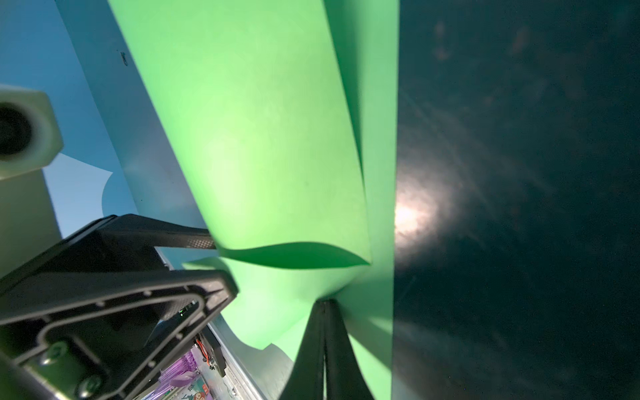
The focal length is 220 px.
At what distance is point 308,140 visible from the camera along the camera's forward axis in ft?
0.20

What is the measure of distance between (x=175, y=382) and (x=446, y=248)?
928 mm

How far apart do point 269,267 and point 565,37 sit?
0.10 meters

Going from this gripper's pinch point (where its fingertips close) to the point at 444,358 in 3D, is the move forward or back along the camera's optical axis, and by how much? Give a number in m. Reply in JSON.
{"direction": "back", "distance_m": 0.030}

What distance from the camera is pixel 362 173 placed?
63 mm

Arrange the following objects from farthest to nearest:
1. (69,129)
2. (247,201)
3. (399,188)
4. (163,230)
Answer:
(69,129) → (163,230) → (247,201) → (399,188)

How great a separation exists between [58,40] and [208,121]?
59.8 centimetres

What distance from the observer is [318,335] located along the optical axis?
0.07 metres

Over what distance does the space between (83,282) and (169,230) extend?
45 millimetres

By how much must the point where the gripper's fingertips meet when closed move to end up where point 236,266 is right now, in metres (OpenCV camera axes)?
(-0.039, -0.015, 0.011)

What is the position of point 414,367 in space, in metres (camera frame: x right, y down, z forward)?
(0.031, 0.056, 0.074)

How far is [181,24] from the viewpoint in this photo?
0.06 m

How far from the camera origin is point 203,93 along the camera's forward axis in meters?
0.07

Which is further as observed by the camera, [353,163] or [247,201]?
[247,201]

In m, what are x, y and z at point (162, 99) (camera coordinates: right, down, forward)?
(-0.057, -0.029, 0.080)

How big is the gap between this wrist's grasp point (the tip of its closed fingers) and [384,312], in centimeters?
3.1

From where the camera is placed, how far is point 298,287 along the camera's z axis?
0.10m

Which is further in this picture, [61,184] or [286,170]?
[61,184]

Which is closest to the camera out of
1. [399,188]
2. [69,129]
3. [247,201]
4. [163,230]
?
[399,188]

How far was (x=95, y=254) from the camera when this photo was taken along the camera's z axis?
4.95 inches

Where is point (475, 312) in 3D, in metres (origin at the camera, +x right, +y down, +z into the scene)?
(0.037, 0.028, 0.054)

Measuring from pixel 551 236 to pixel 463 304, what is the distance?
0.082ft

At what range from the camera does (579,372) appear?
4.4 centimetres

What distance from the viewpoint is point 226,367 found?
13.47 inches

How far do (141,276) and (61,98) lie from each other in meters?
0.56

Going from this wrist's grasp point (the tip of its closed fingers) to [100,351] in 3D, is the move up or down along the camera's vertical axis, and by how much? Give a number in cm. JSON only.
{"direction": "down", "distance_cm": 1.9}

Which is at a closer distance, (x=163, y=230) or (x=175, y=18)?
(x=175, y=18)
